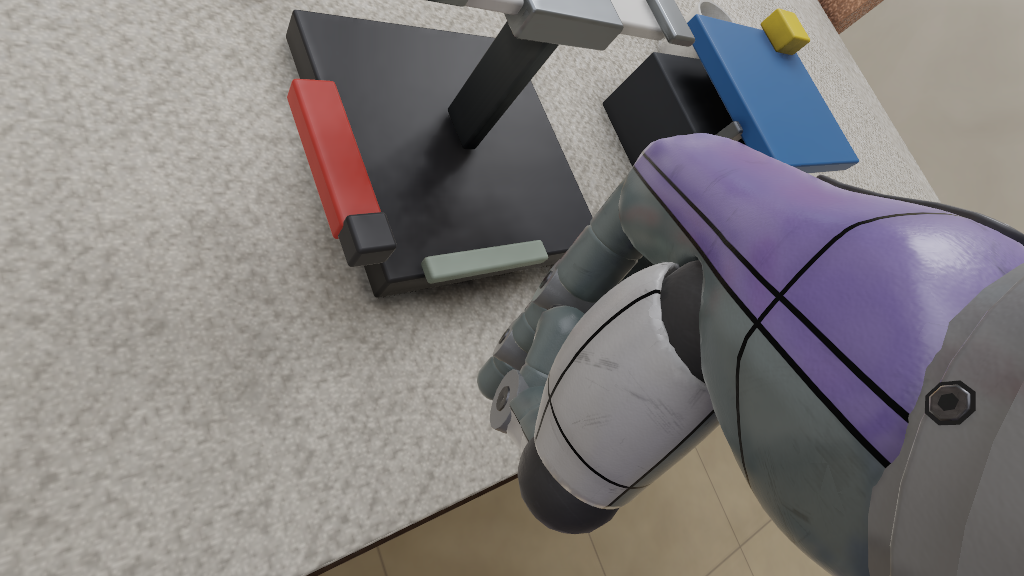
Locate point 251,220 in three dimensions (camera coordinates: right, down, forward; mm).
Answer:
(-127, -33, 270)

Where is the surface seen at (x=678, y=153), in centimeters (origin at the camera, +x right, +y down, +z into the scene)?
(3.5, -2.8, 11.5)

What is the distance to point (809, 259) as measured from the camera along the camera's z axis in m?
0.068

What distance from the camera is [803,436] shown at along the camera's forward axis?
0.198 feet

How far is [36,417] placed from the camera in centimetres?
19.9

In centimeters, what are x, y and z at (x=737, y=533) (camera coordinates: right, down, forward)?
(55.9, 60.9, 136.9)

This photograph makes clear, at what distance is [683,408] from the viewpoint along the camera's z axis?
3.46 inches

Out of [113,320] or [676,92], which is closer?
[113,320]

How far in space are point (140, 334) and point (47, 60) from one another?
0.449 feet

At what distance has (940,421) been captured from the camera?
1.83 inches

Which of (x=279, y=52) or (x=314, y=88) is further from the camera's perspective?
(x=279, y=52)

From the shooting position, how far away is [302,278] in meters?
0.272

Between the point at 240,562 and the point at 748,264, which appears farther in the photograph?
the point at 240,562

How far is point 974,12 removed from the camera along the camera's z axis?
81.19 inches

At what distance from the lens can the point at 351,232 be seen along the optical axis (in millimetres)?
224

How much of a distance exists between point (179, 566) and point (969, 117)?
279.4 cm

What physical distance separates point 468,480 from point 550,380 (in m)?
0.190

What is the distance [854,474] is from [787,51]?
1.622 ft

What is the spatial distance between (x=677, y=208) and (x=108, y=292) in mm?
233

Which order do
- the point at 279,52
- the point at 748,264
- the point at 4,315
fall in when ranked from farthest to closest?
the point at 279,52
the point at 4,315
the point at 748,264

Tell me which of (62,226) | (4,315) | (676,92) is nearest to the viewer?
(4,315)

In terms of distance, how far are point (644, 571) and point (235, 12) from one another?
123.8 cm

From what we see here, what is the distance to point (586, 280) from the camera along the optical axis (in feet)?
0.492
